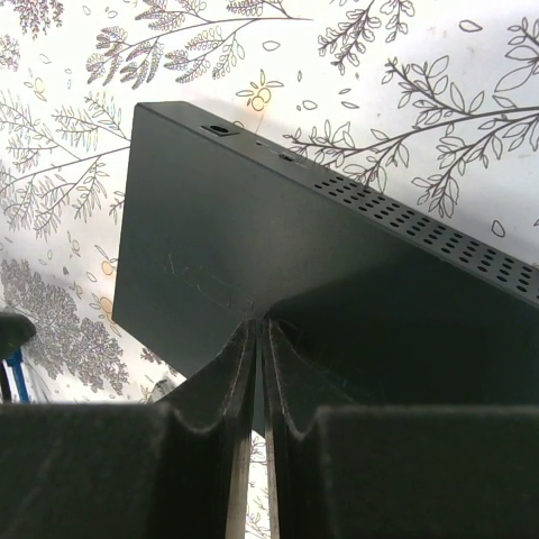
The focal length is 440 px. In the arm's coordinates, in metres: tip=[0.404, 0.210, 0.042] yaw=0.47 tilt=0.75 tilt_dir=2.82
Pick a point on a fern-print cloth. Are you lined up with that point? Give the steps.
Fern-print cloth: at (473, 111)
Where the gripper would land, going straight down: (259, 331)
Offset right in the picture ≈ 0.052 m
Offset up in the picture ≈ 0.070 m
Picture right, in the arm's axes = (cos(yaw), sin(yaw)) = (cos(0.47), sin(0.47)) = (0.892, 0.453)
Picture up, in the arm's axes = (-sin(yaw), cos(yaw)) = (-0.453, 0.892)
Move = offset right × picture right + offset up × picture up = 0.052 × (0.892, 0.453) + 0.070 × (-0.453, 0.892) = (0.015, 0.086) m
Target = tip + move = (0.404, 0.210) + (0.015, 0.086) = (0.419, 0.296) m
Length of the move = √(0.015² + 0.086²) = 0.087 m
Lined up (within 0.02 m)? 0.087 ≥ 0.02, so no
